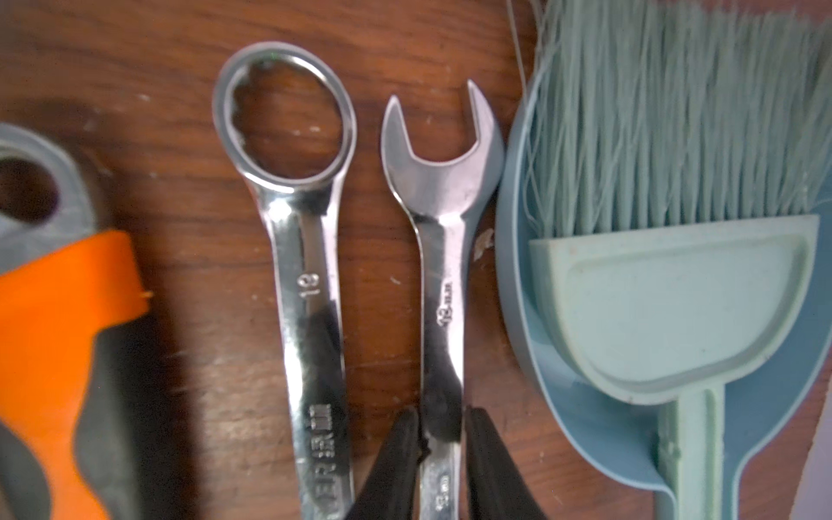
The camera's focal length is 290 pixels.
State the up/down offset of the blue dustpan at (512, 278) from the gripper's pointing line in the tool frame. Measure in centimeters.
5 up
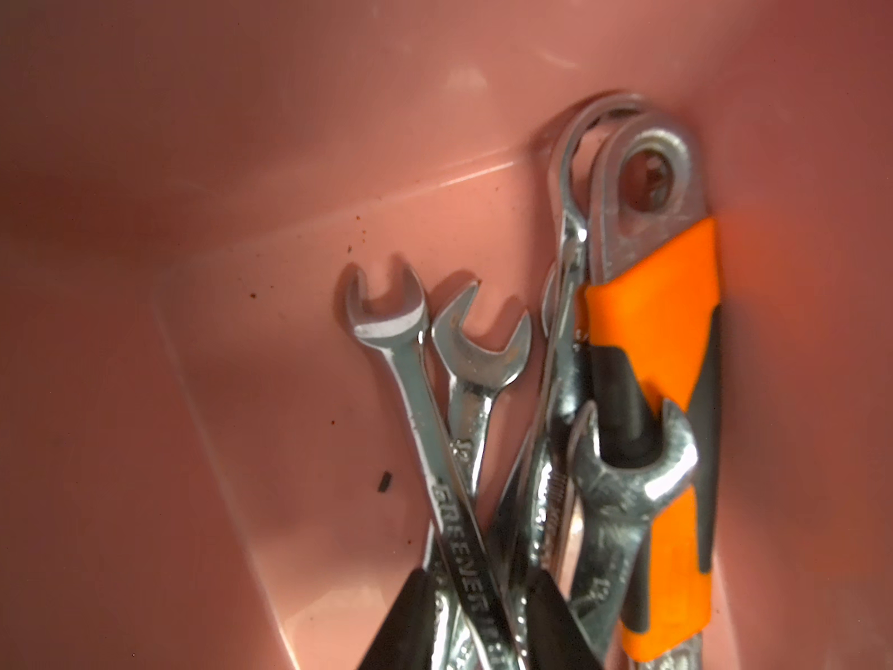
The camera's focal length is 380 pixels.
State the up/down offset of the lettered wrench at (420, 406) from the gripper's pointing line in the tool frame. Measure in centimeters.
3 up
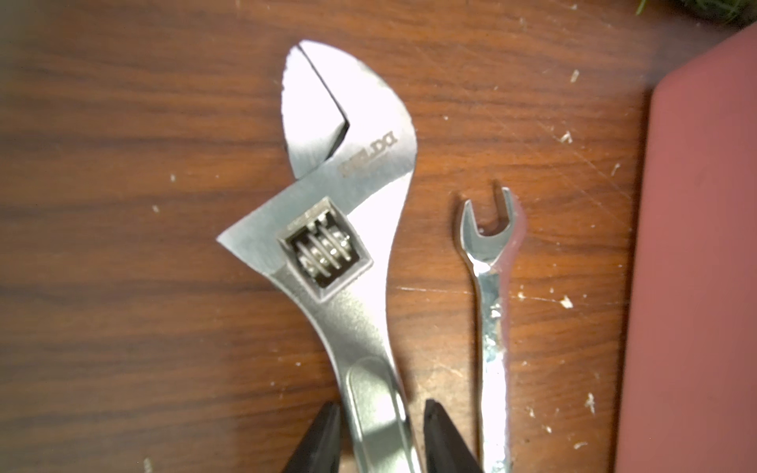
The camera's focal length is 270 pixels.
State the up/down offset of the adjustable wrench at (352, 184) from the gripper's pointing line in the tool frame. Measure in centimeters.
7 up
